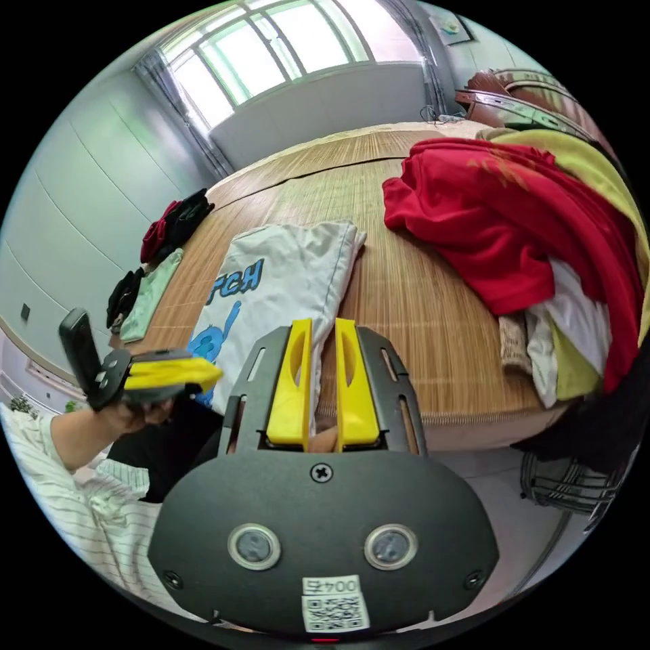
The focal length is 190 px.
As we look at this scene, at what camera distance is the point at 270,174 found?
100.5 centimetres

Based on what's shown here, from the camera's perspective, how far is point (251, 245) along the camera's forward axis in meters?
0.488

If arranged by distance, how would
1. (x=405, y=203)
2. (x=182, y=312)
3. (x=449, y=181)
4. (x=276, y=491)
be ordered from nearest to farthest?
1. (x=276, y=491)
2. (x=449, y=181)
3. (x=405, y=203)
4. (x=182, y=312)

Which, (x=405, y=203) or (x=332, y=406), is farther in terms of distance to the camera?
(x=405, y=203)

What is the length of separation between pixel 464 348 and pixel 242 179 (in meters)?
1.958

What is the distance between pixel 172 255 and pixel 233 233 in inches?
19.98

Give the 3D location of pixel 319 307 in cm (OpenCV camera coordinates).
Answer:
(-0.7, -4.1, 33.2)

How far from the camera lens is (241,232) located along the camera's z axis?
66.3 centimetres

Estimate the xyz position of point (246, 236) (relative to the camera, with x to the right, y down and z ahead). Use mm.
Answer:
(-239, -291, 520)

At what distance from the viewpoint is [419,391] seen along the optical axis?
0.792 ft

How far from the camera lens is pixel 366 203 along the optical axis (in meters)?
0.492

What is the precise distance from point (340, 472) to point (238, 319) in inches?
16.40

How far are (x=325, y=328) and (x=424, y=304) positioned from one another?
17.8cm

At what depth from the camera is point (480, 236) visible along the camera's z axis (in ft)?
0.778

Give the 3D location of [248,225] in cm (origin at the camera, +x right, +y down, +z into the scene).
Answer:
(-30.6, -42.6, 67.2)

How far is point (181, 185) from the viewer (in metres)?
1.829

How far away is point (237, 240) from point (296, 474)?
0.633 m

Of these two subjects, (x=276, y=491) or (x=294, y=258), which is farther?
(x=294, y=258)

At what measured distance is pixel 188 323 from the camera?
509 millimetres

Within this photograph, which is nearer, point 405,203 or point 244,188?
point 405,203

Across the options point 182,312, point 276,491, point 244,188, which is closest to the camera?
point 276,491

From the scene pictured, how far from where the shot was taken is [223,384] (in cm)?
33.7

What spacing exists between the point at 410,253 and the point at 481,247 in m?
0.146
